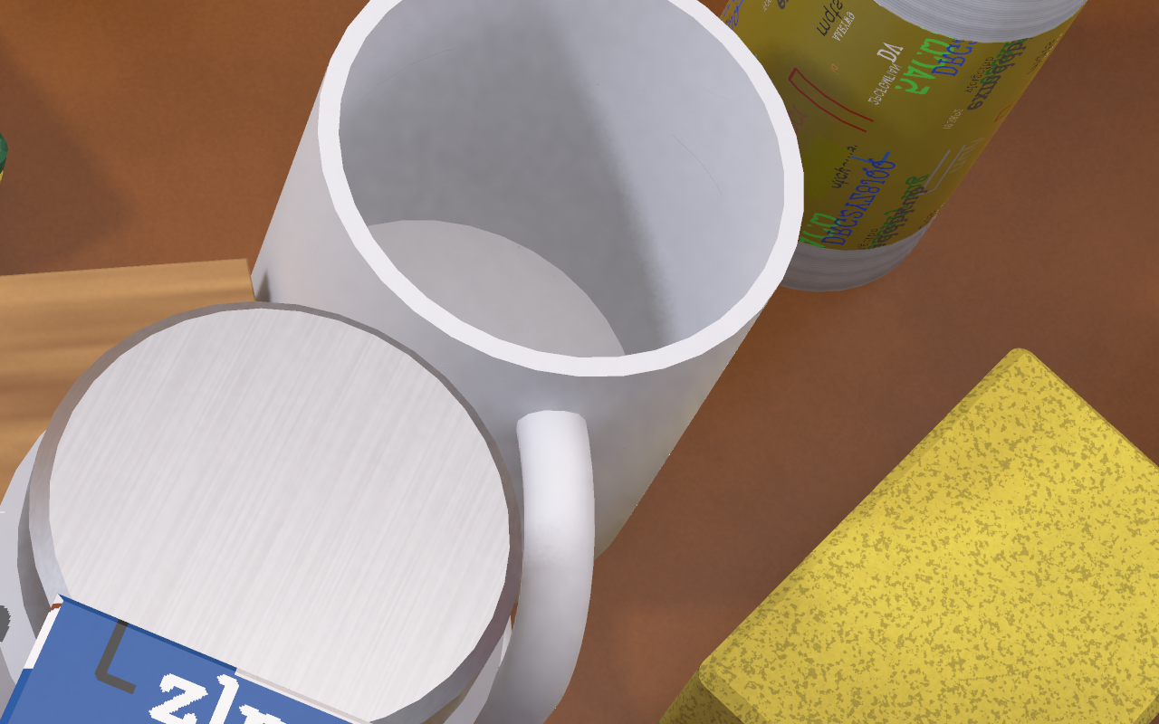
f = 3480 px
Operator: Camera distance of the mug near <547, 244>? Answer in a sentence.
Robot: It's roughly 0.579m from the lens.
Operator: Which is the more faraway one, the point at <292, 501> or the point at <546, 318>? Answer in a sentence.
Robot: The point at <546, 318> sits farther back.
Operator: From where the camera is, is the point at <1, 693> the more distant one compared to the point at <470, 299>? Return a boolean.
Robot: false
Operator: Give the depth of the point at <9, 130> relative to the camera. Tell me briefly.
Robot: Depth: 0.572m.
